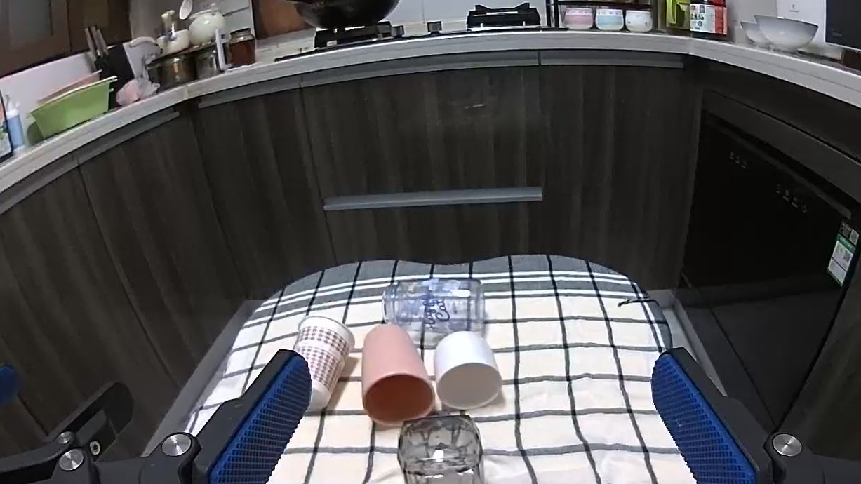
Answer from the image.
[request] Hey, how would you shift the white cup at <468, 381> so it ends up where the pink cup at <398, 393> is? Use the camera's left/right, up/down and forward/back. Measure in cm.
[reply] Left 7.4 centimetres, down 2.1 centimetres and forward 1.1 centimetres.
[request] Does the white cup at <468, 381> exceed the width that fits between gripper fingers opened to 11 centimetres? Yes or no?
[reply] No.
